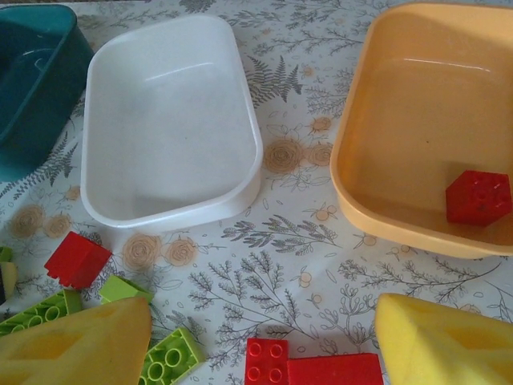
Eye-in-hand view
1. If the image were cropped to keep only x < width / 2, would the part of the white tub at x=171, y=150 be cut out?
No.
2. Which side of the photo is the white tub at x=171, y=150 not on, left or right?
Right.
